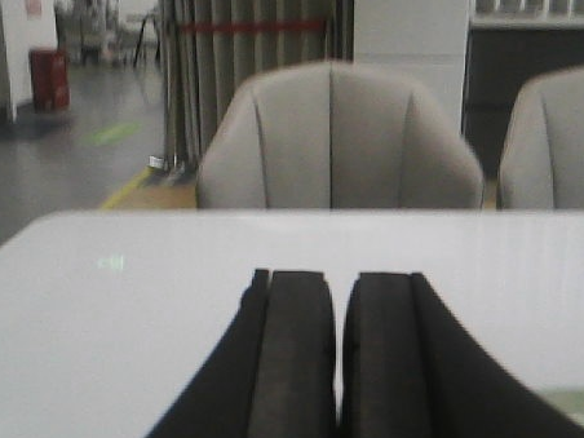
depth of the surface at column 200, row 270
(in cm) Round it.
71 cm from the camera.
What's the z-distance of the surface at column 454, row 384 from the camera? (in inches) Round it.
Close to 3 in.
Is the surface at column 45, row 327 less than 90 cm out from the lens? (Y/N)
Y.
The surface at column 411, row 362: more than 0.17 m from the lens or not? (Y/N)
N.
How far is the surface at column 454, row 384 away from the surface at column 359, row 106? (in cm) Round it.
109 cm or so.
